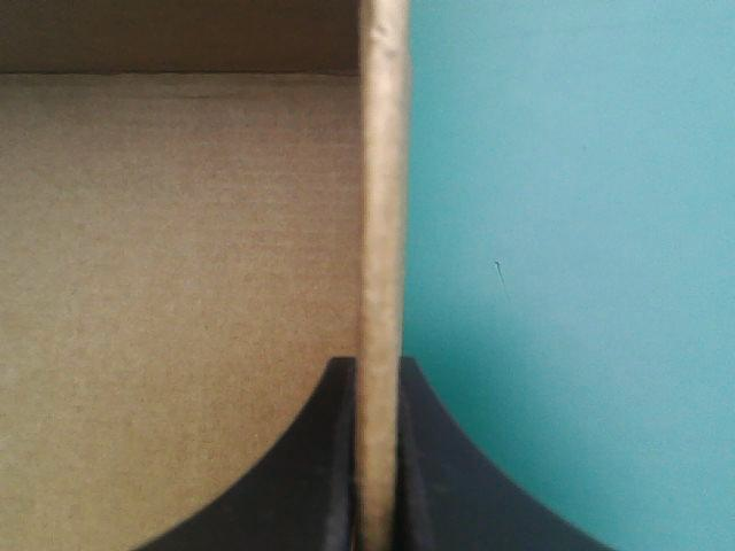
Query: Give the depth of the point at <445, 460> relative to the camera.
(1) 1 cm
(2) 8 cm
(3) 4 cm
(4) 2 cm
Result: (2)
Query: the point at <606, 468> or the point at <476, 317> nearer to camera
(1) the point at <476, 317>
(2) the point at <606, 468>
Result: (2)
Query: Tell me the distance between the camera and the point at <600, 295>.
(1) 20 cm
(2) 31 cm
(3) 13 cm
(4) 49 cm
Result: (2)
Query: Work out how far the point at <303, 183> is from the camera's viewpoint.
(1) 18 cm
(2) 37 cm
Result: (1)
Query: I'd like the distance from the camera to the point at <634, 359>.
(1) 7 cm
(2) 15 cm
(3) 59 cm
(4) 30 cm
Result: (4)
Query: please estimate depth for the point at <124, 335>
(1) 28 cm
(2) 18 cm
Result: (2)
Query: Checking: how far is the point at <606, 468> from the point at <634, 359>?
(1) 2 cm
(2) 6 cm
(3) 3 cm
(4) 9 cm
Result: (2)
